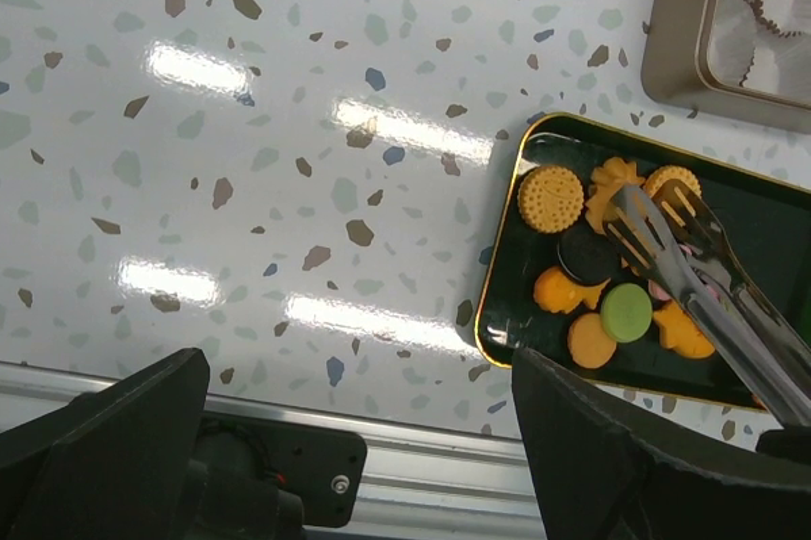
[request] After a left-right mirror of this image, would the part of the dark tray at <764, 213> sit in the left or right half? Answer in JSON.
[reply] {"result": "left"}
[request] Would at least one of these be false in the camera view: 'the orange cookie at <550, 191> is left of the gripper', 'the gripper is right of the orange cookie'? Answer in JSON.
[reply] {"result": "yes"}
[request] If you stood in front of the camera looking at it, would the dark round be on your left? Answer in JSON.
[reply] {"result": "yes"}
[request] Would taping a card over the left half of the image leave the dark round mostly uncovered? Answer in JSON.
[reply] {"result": "yes"}
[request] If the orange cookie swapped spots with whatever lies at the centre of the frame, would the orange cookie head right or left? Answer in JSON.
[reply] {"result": "left"}
